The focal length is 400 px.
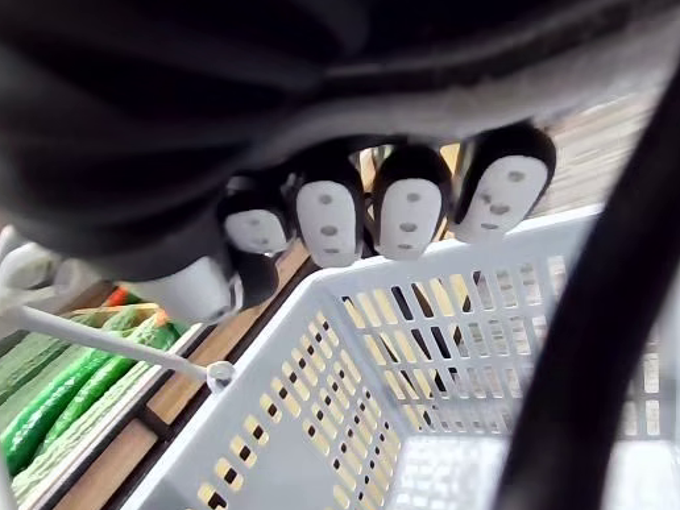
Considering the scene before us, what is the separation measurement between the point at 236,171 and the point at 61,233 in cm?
3.1

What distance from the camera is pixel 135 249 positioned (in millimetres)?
72

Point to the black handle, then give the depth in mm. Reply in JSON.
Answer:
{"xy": [608, 334], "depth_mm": 50}

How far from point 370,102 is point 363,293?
0.264m

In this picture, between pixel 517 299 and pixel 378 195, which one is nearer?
pixel 378 195

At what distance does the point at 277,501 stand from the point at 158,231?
0.245 m

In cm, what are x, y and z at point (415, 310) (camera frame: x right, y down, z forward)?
(6.0, 4.4, 31.4)

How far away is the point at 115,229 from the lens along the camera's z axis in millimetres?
68

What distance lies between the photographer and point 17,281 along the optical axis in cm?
16.1

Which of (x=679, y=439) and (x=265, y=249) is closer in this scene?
(x=265, y=249)

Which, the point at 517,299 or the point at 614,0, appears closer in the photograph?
the point at 614,0

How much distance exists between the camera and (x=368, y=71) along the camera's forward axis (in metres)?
0.062

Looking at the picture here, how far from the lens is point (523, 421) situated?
61 millimetres

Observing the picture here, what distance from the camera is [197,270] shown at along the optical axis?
0.279 feet

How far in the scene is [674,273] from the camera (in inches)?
2.15

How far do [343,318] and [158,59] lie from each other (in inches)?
11.97

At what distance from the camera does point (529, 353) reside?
0.944 ft

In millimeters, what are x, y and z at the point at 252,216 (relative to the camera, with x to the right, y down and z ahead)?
(-19, -8, 87)
